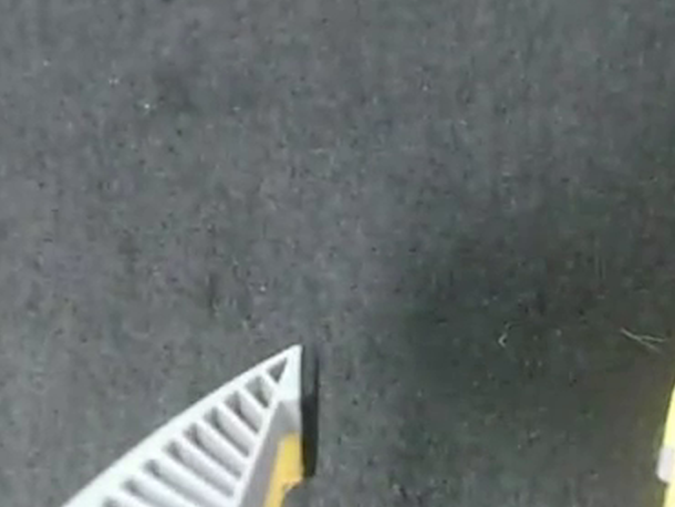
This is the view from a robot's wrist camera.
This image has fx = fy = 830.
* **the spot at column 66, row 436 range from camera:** 16.1 centimetres.
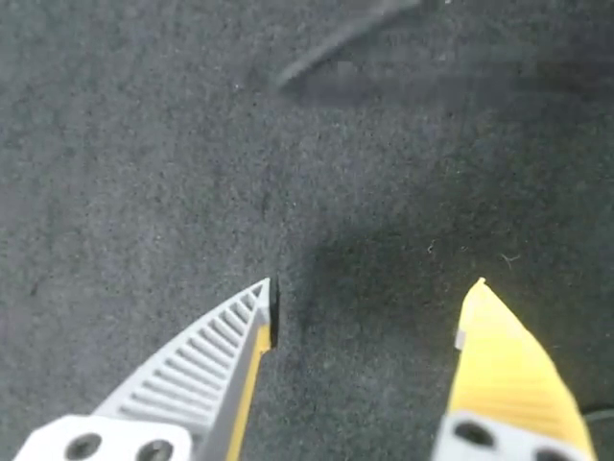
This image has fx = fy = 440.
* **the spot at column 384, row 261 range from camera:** 14.2 centimetres.
